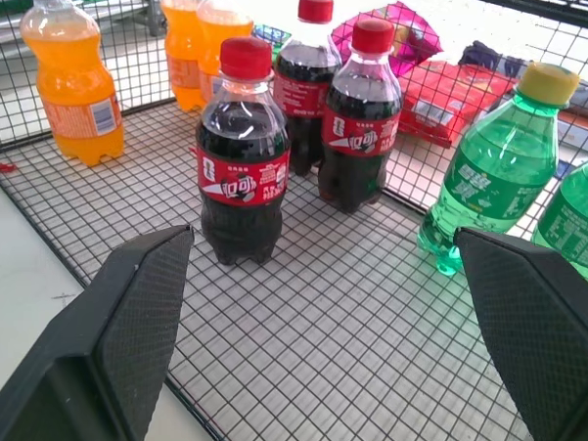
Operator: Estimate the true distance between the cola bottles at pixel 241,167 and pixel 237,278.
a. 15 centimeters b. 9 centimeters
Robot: b
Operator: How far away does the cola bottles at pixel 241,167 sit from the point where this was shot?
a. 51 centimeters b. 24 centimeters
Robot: b
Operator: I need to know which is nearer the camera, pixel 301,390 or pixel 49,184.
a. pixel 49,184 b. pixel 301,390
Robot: b
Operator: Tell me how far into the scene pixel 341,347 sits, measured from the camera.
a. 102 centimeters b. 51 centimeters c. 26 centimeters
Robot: c
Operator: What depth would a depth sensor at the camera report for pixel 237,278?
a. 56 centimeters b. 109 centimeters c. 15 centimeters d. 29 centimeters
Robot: d
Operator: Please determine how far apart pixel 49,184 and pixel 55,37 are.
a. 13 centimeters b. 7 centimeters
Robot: a
